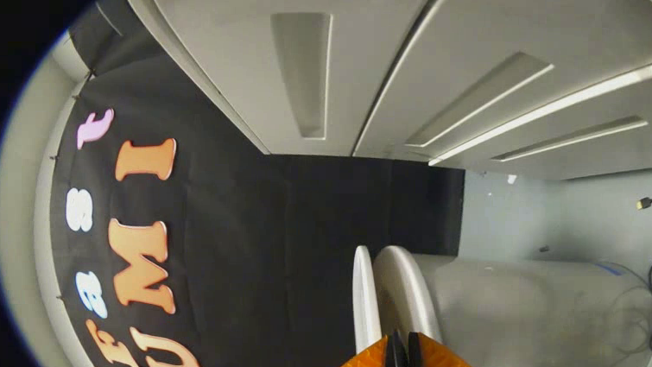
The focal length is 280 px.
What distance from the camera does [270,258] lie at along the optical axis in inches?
37.87

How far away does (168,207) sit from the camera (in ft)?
3.05

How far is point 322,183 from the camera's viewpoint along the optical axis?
98.4 centimetres

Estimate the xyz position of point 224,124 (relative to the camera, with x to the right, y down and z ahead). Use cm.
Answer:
(-37.6, -24.7, 96.0)

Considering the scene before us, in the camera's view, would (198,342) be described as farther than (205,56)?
Yes

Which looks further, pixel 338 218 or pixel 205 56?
pixel 338 218

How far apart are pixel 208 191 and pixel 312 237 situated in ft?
1.37

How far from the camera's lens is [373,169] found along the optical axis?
1.00 m

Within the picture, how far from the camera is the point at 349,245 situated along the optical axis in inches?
39.14

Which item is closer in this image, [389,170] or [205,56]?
[205,56]

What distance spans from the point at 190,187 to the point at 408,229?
83.0 centimetres

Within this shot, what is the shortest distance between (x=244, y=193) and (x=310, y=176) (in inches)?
9.37

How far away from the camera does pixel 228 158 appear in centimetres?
95.7

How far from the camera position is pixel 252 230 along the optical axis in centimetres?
95.8

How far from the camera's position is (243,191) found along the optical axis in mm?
959

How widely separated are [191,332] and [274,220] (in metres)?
0.65

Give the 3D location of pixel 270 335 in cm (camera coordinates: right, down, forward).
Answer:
(-25.8, 65.4, 95.0)
